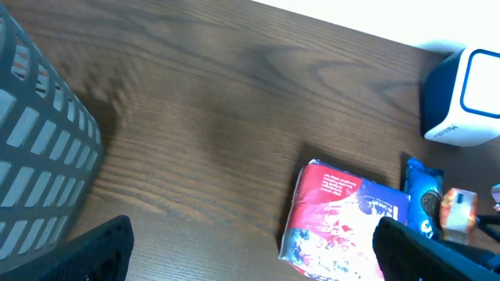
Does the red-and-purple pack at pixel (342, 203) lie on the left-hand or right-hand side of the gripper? Right, I think.
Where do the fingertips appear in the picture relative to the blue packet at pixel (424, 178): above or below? The fingertips appear below the blue packet at pixel (424, 178) in the picture.
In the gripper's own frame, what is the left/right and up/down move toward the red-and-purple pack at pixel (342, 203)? It's 10.0 centimetres right and 11.3 centimetres down.
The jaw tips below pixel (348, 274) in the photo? No.
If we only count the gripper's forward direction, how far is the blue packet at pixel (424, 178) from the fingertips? 21.9 centimetres in the pointing direction.
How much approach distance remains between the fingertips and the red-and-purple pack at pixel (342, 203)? About 15.2 centimetres.
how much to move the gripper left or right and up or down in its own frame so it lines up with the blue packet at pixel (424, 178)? Go 23.7 centimetres right and 12.6 centimetres down.
